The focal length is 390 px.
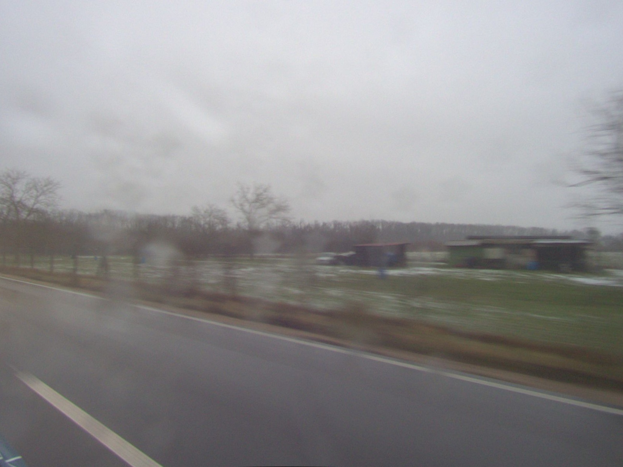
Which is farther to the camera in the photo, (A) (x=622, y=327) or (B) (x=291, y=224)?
(B) (x=291, y=224)

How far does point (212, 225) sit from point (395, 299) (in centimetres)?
5607

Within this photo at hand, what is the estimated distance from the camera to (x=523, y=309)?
574 inches

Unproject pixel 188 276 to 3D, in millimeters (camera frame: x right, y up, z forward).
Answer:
(-4805, -1609, 14901)

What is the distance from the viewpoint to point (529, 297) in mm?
18478

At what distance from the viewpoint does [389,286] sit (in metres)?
23.4

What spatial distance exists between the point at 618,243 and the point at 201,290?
1985cm

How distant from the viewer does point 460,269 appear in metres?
36.4

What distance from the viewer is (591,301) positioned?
17.3 metres

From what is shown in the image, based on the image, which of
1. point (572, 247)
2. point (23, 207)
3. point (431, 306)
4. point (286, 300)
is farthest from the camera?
point (23, 207)

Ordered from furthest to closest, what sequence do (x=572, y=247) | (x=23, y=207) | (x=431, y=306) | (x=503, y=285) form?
(x=23, y=207), (x=572, y=247), (x=503, y=285), (x=431, y=306)

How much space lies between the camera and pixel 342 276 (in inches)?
1185

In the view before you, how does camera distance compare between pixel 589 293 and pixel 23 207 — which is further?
pixel 23 207

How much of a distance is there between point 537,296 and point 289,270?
71.1 feet

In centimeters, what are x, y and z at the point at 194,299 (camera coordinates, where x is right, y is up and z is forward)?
(-443, -241, 1444)

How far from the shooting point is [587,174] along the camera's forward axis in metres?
19.5

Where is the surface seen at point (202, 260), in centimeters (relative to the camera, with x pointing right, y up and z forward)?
(-409, -99, 1436)

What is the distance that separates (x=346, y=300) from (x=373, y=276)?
14.3 m

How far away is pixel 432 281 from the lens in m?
26.1

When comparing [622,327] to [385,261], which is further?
[385,261]

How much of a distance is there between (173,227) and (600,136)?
6911 centimetres

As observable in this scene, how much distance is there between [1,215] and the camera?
55721mm

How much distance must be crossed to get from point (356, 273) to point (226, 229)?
3888cm
